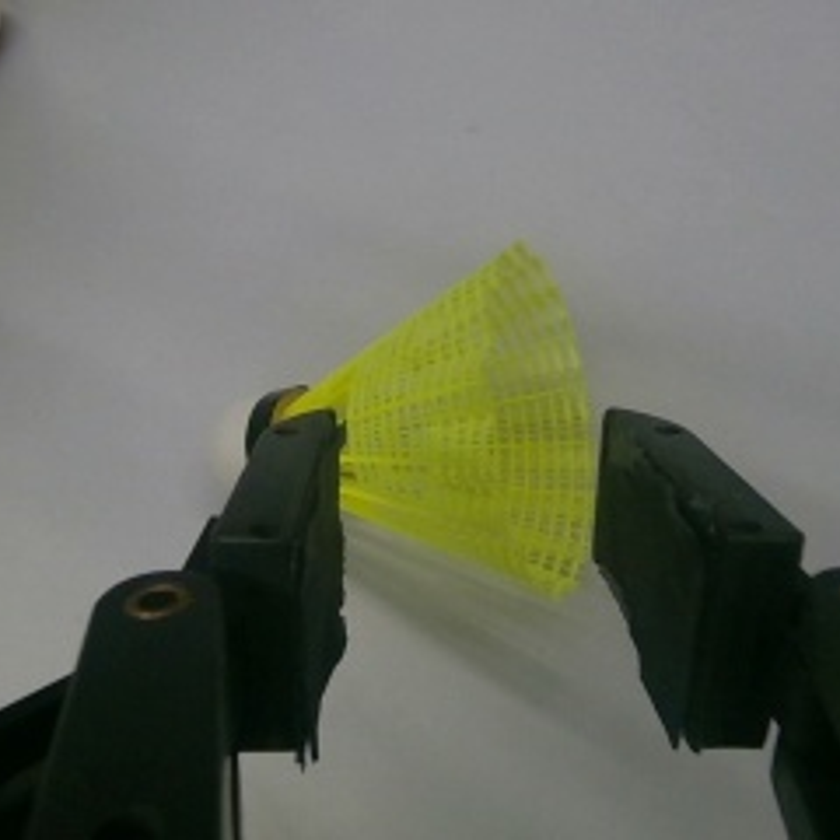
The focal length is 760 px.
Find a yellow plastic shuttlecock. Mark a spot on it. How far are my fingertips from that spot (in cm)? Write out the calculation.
Where the fingertips would meet: pixel (465, 464), depth ~ 11.2 cm
Yellow plastic shuttlecock: pixel (460, 393), depth ~ 13.2 cm
Ahead = object depth - fingertip depth = 13.2 - 11.2 = 2.0 cm
Right of the fingertips ~ 0.1 cm
Down from the fingertips ~ -1.1 cm
Total distance = sqrt(ahead**2 + right**2 + down**2) = sqrt(2.0**2 + 0.1**2 + (-1.1)**2) = 2.3 cm
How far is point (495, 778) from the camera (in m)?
0.149
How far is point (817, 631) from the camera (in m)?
0.065
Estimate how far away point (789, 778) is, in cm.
6.7
